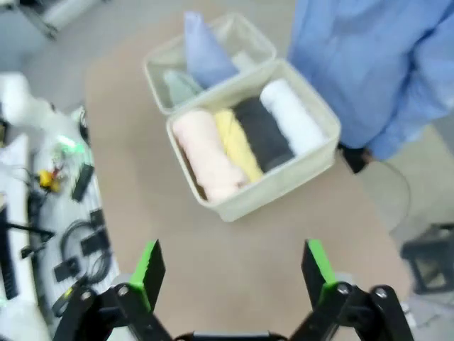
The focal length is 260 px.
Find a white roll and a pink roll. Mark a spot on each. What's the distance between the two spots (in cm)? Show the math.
White roll: at (303, 134), depth ≈ 48.9 cm
Pink roll: at (194, 129), depth ≈ 49.2 cm
Gap in the image plane ≈ 21.3 cm
Depth gap = 49.2 - 48.9 = 0.3 cm
Distance = √(gap in the image plane² + depth gap²) = √(21.3² + 0.3²) = 21.3 cm
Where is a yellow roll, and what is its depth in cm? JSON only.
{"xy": [234, 138], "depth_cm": 52.1}
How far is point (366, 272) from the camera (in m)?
0.45
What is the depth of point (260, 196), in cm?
48.1
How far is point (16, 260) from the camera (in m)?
0.78
